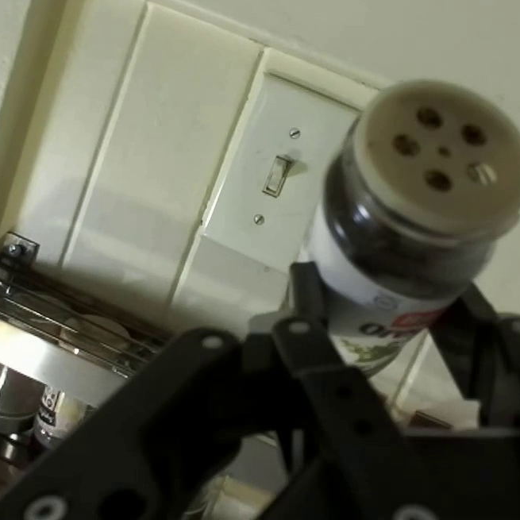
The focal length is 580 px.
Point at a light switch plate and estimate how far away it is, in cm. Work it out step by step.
Pixel: (297, 125)
Edge pixels: (243, 253), (311, 91)
Size in the image = sqrt((311 - 243)^2 + (253 - 91)^2) = 176 px
Physical size ≈ 10.7 cm
Distance = focal length * physical size / size in the image = 580 * 10.7 / 176 = 35.3 cm
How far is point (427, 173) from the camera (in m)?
0.12
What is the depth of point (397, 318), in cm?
14.4
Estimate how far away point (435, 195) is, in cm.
11.5
